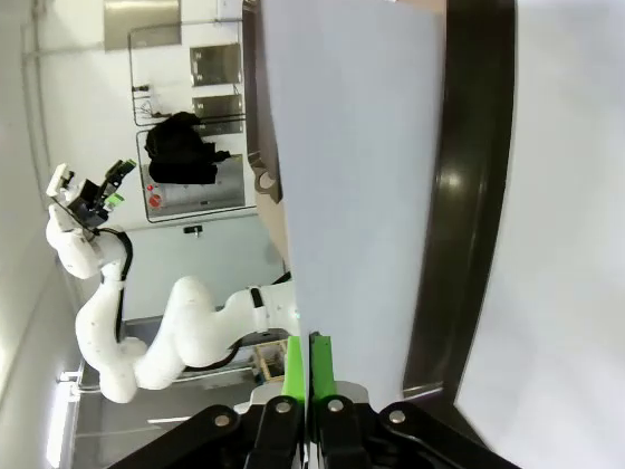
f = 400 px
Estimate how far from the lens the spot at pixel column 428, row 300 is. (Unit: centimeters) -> 27.9 centimeters
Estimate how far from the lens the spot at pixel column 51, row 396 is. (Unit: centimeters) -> 313.8 centimeters
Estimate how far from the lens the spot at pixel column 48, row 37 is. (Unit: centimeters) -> 323.6 centimeters
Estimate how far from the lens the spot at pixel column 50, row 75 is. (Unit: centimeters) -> 341.3 centimeters
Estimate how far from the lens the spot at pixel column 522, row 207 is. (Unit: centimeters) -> 20.6 centimeters
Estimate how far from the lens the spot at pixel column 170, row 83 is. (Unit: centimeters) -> 387.4 centimeters
